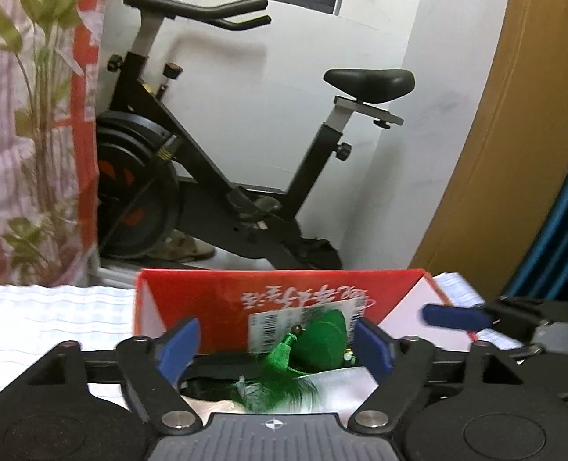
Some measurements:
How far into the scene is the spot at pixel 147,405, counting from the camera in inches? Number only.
2.4
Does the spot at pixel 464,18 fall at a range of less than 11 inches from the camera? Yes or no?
No
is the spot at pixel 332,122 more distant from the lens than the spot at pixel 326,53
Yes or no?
No
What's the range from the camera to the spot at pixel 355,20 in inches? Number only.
37.7
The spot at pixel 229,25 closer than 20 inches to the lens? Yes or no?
No
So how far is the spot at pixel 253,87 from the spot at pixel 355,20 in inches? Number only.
17.4
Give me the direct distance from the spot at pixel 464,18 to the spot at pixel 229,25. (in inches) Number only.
27.8
